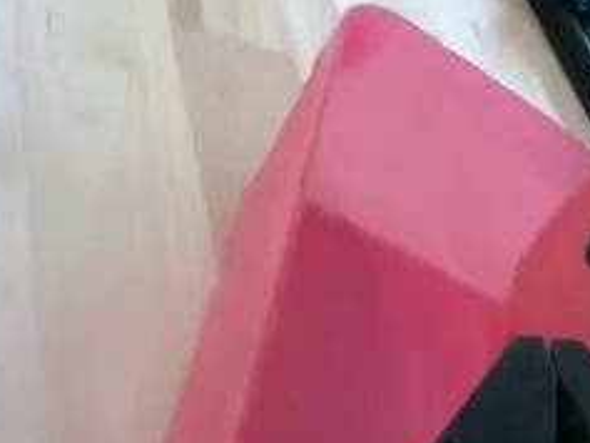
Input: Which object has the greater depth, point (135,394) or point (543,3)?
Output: point (543,3)
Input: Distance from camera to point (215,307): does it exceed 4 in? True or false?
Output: true
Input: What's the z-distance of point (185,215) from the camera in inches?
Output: 9.4 in
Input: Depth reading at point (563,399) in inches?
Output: 3.3 in
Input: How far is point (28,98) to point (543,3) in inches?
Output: 13.1 in
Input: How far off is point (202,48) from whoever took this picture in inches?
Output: 11.4 in
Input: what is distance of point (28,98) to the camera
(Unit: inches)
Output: 9.3 in
